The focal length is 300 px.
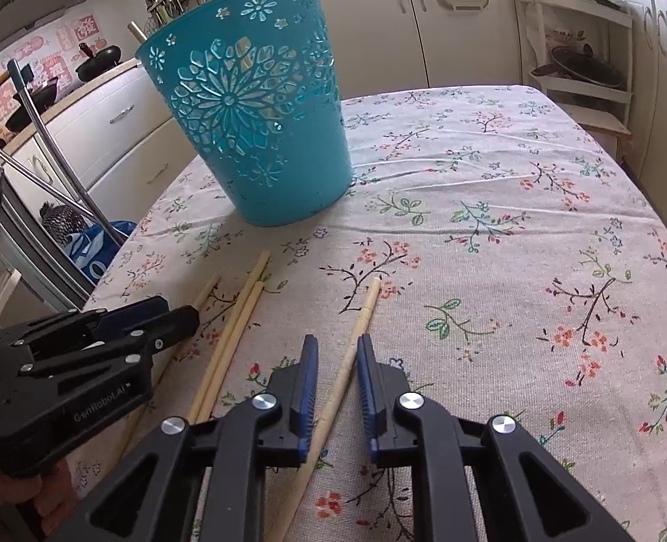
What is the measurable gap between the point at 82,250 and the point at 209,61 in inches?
29.53

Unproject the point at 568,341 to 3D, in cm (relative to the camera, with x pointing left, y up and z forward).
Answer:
(-10.3, -3.1, 9.8)

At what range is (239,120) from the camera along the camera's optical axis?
149 mm

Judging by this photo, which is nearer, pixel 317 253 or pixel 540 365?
pixel 540 365

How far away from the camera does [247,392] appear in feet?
0.431

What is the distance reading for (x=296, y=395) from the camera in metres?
0.083

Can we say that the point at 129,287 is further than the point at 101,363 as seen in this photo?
Yes

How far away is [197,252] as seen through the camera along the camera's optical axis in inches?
8.83

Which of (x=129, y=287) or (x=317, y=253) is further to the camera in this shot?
(x=129, y=287)

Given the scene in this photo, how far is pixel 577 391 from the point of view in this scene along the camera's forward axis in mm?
83

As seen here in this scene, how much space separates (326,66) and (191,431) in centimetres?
19.6

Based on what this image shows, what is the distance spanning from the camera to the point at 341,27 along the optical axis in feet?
2.742

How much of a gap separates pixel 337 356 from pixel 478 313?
6.9 centimetres

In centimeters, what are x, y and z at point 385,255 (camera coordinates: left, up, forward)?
(-2.9, 0.9, 16.8)

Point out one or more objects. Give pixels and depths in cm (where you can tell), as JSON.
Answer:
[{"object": "basket", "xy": [249, 108], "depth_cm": 14.4}, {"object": "single chopstick", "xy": [353, 335]}, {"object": "tablecloth", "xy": [506, 249], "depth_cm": 14.3}]

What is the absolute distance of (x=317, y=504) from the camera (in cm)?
8.8

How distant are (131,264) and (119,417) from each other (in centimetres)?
21.9

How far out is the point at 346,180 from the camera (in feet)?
0.717
